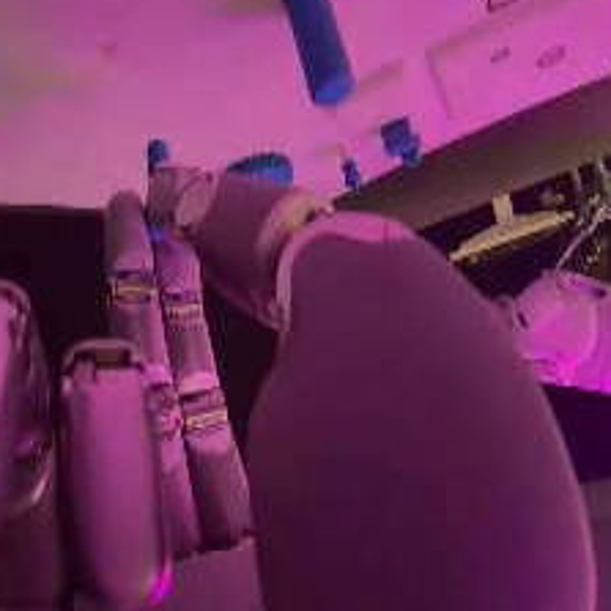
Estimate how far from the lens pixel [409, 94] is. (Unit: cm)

23.1 centimetres, roughly.

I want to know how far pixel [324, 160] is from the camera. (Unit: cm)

Somewhere near 29.7 centimetres.

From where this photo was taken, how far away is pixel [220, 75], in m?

Somewhere near 0.167 metres.

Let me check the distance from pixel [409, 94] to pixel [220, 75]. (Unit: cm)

Estimated: 13.0 centimetres.

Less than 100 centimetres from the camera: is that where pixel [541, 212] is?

No.

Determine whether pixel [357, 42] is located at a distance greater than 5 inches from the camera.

Yes.

